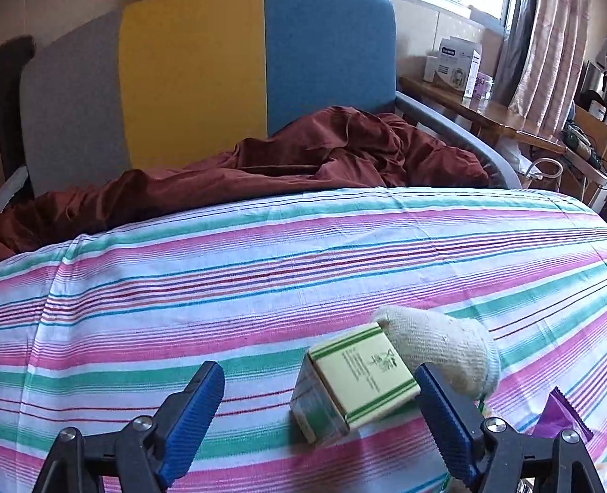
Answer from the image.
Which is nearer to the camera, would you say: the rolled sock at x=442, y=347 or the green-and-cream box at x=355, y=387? The green-and-cream box
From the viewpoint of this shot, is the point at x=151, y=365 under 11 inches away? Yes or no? Yes
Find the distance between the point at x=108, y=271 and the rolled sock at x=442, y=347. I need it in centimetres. Approximately 25.1 centimetres
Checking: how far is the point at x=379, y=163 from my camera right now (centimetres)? Approximately 46.1 centimetres
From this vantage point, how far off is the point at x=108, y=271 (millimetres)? Approximately 204 millimetres
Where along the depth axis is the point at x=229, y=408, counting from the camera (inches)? Approximately 5.3 inches
